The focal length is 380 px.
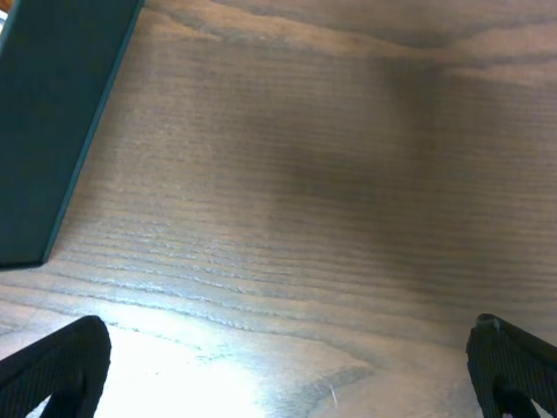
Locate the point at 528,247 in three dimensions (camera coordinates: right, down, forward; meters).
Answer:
(0.151, 0.024, 0.224)

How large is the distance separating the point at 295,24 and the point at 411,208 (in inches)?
5.22

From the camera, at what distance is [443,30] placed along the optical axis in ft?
0.776

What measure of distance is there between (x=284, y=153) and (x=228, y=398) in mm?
140

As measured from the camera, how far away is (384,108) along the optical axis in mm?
229

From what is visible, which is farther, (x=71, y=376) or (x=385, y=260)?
(x=385, y=260)

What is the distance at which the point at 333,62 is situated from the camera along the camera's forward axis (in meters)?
0.230

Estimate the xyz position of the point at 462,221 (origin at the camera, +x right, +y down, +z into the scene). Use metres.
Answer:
(0.110, 0.007, 0.224)

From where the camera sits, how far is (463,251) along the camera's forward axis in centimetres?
22.2

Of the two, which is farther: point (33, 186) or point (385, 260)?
point (385, 260)

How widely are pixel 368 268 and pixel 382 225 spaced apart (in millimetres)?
26

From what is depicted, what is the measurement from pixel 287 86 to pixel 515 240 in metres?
0.166

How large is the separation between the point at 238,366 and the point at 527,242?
0.186 meters

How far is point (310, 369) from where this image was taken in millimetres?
209

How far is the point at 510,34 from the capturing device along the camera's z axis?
239mm

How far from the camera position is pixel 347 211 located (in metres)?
0.220

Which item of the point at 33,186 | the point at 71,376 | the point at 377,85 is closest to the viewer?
the point at 71,376

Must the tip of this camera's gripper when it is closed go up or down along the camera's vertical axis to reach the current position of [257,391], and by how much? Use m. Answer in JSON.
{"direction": "down", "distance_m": 0.066}

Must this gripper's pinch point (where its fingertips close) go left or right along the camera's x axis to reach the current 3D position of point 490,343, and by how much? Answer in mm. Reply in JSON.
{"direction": "right", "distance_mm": 47}

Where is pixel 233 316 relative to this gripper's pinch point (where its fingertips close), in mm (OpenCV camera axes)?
(-26, 25, 115)

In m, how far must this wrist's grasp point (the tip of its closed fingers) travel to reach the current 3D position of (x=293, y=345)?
0.123

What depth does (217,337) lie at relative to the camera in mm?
209

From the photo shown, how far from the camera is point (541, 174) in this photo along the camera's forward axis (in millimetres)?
230

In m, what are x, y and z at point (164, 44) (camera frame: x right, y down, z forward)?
(-0.068, -0.099, 0.225)

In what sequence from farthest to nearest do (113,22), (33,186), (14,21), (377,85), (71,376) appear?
(377,85)
(113,22)
(33,186)
(14,21)
(71,376)

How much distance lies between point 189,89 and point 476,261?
0.651ft

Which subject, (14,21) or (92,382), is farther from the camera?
(14,21)
